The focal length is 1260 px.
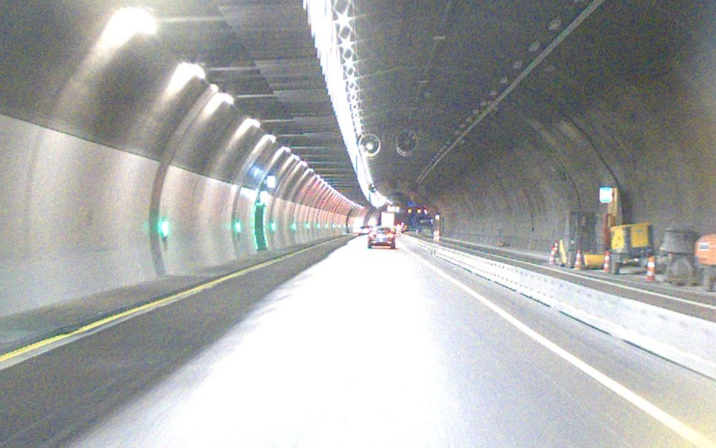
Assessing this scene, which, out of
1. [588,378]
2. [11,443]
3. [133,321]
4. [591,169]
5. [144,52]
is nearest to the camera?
[11,443]

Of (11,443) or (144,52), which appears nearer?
(11,443)

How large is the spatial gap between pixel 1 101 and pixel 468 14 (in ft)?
80.4

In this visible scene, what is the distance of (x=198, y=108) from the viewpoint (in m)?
34.7

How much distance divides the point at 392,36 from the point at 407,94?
2112cm

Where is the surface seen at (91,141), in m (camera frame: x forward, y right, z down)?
(25.61, -5.36, -1.60)

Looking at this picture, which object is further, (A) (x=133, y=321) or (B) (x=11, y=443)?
(A) (x=133, y=321)

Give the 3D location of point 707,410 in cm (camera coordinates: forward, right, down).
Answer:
(1067, 297, 151)

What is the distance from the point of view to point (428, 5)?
130ft

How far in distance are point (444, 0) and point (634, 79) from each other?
6.64 meters

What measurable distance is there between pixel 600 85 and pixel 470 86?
53.3ft

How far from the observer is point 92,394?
11332 millimetres

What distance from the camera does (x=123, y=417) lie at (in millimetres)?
10011

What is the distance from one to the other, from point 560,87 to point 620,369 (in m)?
37.1

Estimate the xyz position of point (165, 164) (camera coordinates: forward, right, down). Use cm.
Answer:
(3517, -534, -158)

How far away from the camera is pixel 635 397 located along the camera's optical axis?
37.3ft

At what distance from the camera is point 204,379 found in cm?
1245

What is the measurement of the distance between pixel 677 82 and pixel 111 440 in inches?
1200

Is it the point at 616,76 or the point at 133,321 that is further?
the point at 616,76

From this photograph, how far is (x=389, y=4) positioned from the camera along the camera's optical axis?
38.3m

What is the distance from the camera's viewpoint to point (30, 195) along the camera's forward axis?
2196 cm

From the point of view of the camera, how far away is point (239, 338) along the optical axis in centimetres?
1686

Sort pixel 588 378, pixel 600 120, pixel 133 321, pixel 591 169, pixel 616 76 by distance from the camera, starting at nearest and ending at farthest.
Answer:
pixel 588 378
pixel 133 321
pixel 616 76
pixel 600 120
pixel 591 169
